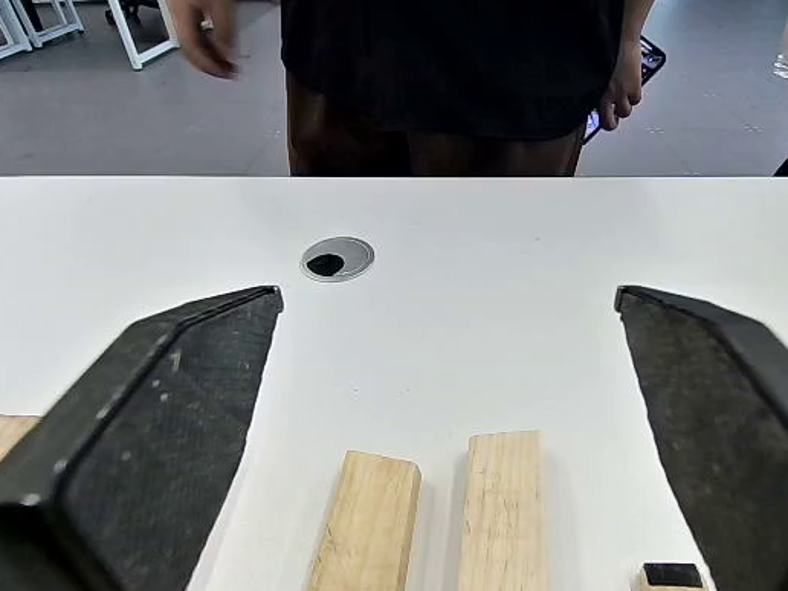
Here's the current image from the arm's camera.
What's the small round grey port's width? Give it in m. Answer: ~0.034m
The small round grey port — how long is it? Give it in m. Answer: ~0.052m
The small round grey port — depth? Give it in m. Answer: ~0.342m
